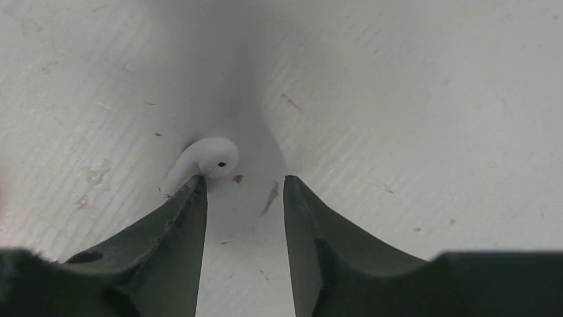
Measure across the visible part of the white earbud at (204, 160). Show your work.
Real size ≈ 2.8 cm
Edge pixels: (168, 173), (237, 149)
Size in pixels = √((237 − 168)² + (173 − 149)²) = 73 px
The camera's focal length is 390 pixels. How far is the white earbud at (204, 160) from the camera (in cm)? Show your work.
Distance = focal length × real size / size in pixels = 390 × 2.8 / 73 = 15.0 cm
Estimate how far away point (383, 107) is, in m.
0.153
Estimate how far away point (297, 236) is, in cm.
10.6
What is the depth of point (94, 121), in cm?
13.9
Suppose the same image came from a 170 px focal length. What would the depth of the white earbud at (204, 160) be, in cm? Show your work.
Distance = focal length × real size / size in pixels = 170 × 2.8 / 73 = 6.5 cm
